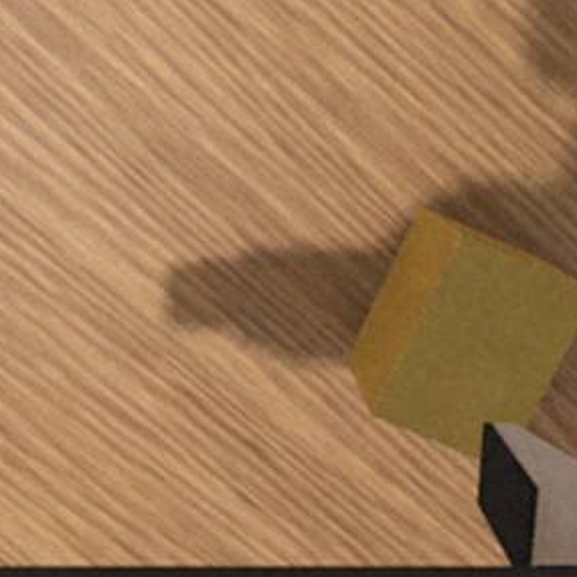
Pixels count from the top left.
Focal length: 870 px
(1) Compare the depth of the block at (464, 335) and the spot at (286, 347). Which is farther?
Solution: the spot at (286, 347)
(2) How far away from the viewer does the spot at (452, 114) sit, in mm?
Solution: roughly 323 millimetres
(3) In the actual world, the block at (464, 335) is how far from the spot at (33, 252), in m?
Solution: roughly 0.16 metres
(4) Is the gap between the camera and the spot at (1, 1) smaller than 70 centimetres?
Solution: yes
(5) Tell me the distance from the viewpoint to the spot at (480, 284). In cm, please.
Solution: roughly 28 centimetres
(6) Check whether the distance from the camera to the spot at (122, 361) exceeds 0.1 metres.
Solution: yes
